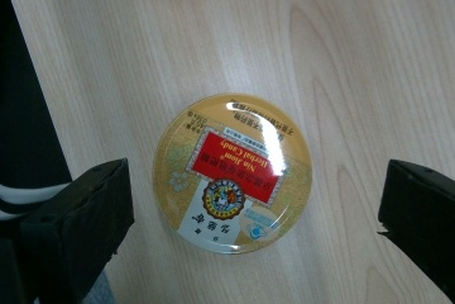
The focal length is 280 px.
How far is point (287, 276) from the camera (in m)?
0.146
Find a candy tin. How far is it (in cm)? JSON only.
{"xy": [233, 172], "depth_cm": 11.4}
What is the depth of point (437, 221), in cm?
6.9
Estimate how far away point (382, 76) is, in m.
0.152
